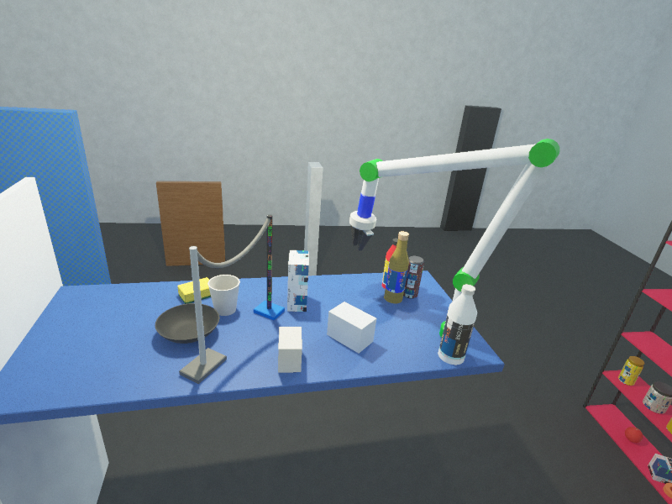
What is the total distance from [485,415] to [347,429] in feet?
2.259

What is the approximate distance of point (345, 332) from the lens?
1076 mm

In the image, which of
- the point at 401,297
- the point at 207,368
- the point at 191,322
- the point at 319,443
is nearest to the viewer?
the point at 207,368

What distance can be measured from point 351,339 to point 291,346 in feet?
0.598

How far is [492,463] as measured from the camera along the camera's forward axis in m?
1.752

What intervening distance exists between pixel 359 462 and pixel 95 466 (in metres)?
1.005

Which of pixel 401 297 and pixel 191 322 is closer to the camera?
pixel 191 322

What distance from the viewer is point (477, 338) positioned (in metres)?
1.169

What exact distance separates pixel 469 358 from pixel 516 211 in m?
0.410

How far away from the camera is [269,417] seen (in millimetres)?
1874

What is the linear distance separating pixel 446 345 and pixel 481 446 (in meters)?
1.064

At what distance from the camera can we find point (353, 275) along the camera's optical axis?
144.0 centimetres

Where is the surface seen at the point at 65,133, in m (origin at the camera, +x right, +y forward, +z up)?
(-1.328, 2.004, 0.580)

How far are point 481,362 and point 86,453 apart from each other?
1347mm

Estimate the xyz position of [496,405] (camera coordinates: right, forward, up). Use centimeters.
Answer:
(80.9, 204.9, -77.1)

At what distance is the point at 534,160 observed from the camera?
868 millimetres

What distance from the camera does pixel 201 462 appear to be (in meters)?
1.653

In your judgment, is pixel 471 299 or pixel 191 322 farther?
pixel 191 322

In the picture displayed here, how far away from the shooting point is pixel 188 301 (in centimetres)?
120.8

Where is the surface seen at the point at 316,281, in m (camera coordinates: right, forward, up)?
(-0.067, 1.380, -0.101)

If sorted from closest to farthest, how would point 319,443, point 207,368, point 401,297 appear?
point 207,368 → point 401,297 → point 319,443

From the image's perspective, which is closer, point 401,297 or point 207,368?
point 207,368

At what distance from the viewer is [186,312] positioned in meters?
1.133
